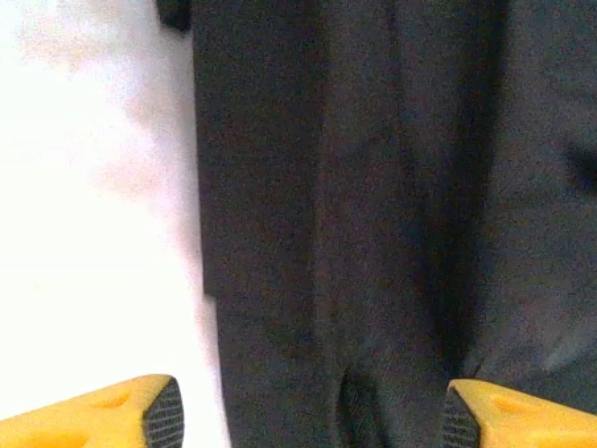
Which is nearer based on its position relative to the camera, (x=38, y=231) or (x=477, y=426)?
(x=477, y=426)

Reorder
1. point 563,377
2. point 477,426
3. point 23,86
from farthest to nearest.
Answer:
point 23,86, point 563,377, point 477,426

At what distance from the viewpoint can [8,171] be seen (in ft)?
0.652

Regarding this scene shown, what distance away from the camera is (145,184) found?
0.221 m

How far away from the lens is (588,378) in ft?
0.601

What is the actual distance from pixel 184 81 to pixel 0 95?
0.237ft

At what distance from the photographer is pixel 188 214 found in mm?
230

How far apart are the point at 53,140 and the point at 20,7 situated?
54 millimetres

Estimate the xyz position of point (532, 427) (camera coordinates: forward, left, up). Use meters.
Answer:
(0.072, -0.033, -0.028)

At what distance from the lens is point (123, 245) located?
0.714ft

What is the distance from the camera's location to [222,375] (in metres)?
0.218

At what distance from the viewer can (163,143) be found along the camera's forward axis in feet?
0.736

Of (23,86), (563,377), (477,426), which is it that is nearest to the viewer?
(477,426)

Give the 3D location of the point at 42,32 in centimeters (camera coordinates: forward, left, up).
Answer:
(20.6, 10.2, 7.6)

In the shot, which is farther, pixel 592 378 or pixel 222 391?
pixel 222 391

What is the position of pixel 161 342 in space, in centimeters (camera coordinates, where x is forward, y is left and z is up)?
(22.4, 5.8, -5.1)

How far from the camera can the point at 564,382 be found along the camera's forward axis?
179 millimetres

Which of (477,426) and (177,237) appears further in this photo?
(177,237)

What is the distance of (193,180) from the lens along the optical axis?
231mm

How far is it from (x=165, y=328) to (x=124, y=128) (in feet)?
0.283

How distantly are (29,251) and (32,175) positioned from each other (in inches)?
1.17

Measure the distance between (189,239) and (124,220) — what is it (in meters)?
0.029

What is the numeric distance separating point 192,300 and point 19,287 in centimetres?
6.8
